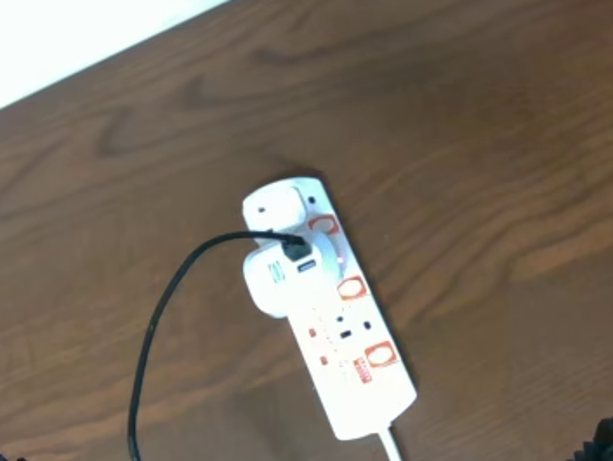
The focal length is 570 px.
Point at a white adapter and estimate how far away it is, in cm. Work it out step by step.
Pixel: (311, 289)
Opposite edges: (264, 189), (376, 432)
Size in the image = sqrt((376 - 264)^2 + (432 - 189)^2) = 268 px
Actual size ≈ 20.7 cm
Distance = focal length * actual size / size in the image = 570 * 20.7 / 268 = 44.0 cm
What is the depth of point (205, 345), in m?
0.465
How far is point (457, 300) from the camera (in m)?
0.435
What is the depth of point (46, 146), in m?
0.544
